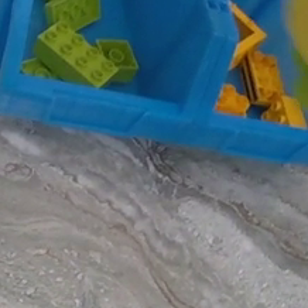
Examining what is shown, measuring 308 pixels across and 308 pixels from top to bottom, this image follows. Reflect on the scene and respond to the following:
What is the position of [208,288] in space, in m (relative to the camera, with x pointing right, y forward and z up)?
(0.040, 0.423, -0.102)

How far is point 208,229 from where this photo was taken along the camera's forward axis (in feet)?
1.497

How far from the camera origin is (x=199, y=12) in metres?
0.431

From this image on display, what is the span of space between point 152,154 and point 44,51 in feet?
0.403

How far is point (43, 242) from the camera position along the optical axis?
0.379 meters

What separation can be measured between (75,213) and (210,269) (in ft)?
0.373

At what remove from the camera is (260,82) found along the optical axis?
1.836ft

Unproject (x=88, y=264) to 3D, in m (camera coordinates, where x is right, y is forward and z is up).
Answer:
(-0.046, 0.387, -0.078)

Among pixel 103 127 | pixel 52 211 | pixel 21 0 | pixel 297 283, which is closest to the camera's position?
pixel 21 0

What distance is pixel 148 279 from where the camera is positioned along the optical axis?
1.324 ft

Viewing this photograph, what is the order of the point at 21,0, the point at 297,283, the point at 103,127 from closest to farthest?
the point at 21,0 < the point at 103,127 < the point at 297,283

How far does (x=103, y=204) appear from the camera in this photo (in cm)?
42.2

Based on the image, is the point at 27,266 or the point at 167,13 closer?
the point at 27,266

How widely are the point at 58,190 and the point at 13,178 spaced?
35mm

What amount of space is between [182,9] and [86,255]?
0.686 feet

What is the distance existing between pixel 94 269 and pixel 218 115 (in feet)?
0.510

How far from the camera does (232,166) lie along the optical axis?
20.09 inches

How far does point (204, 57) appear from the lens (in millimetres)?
416

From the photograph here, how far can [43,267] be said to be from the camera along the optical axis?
36.9 cm

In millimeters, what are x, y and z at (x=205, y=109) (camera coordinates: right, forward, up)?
(38, 435, 33)

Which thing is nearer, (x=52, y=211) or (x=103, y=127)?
(x=52, y=211)

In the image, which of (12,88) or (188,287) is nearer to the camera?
(12,88)

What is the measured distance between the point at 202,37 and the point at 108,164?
0.120m
